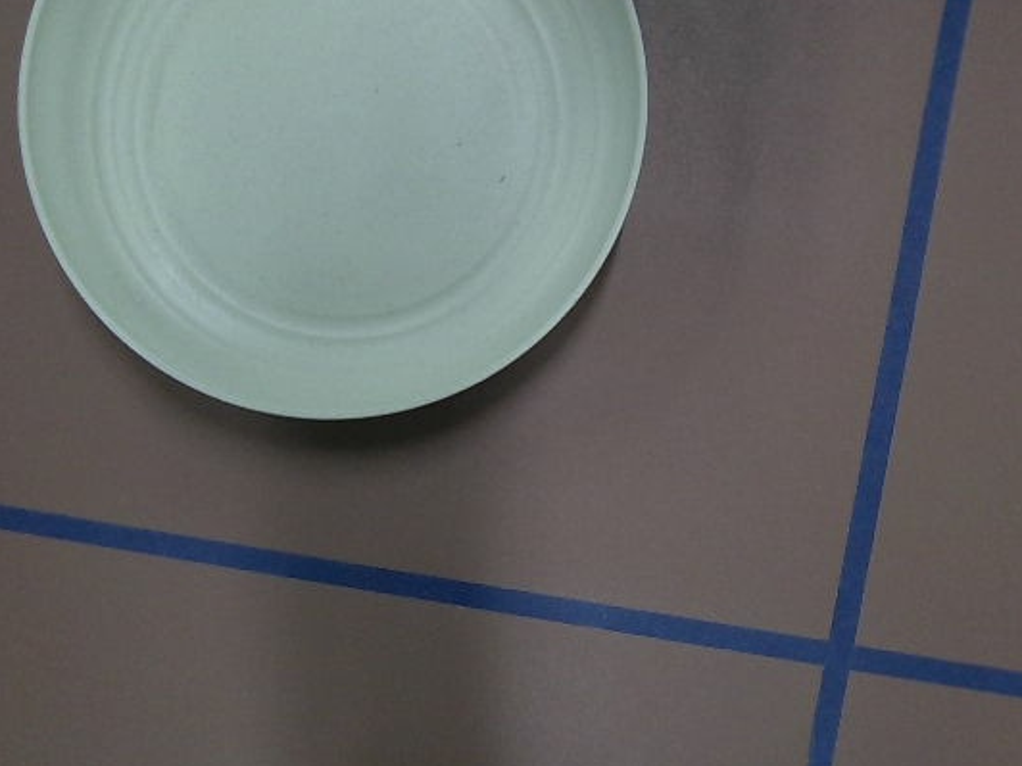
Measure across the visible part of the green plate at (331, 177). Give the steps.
Physical span ≈ 22.1 cm
Opposite edges: (29, 183), (634, 183)
Span in the image = 634 - 29 = 605 px
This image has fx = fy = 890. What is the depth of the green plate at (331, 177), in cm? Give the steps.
Distance = focal length * physical span / span in the image = 890 * 22.1 / 605 = 32.5 cm
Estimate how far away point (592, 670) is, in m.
0.355
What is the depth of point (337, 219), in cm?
34.7
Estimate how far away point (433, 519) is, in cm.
35.6
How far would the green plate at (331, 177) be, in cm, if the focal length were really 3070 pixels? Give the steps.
Distance = focal length * physical span / span in the image = 3070 * 22.1 / 605 = 112.1 cm
